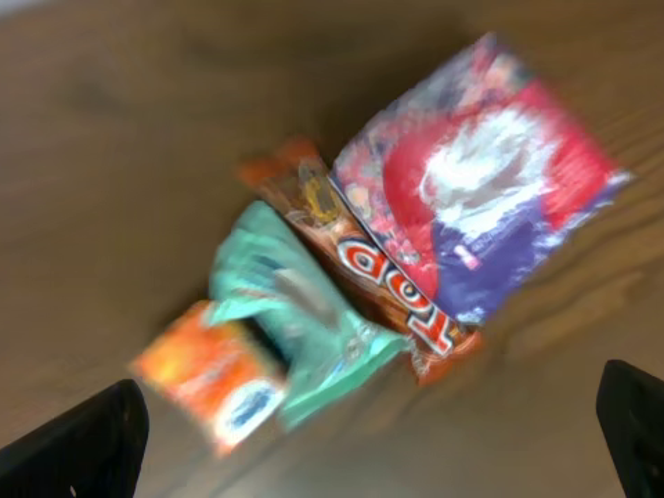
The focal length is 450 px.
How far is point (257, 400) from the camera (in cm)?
24.8
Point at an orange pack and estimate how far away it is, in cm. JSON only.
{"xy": [205, 365], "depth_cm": 24.4}
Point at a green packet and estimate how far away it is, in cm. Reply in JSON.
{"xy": [273, 288], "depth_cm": 24.6}
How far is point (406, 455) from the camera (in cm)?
28.4
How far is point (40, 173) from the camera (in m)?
0.273
